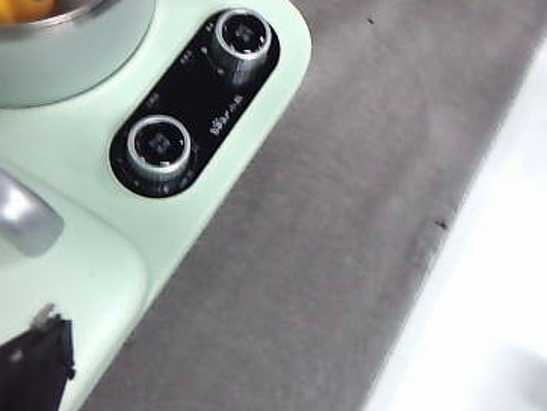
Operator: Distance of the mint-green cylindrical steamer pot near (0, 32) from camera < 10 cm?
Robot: Nope.
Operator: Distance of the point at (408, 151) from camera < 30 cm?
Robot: Nope.
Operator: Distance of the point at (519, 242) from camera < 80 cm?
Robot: Yep.
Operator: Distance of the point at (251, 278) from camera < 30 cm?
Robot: Nope.
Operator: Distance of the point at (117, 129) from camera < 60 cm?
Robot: Yep.
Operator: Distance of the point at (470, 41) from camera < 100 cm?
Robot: Yep.
